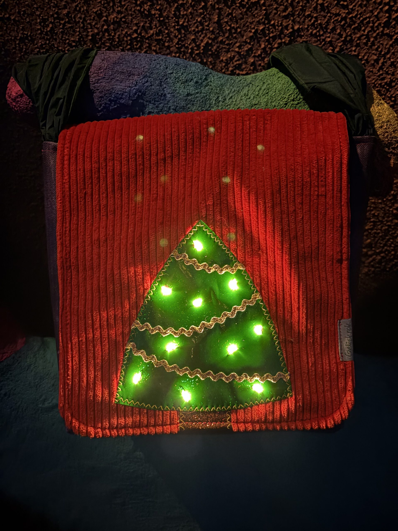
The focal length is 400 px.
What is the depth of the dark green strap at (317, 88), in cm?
45.0
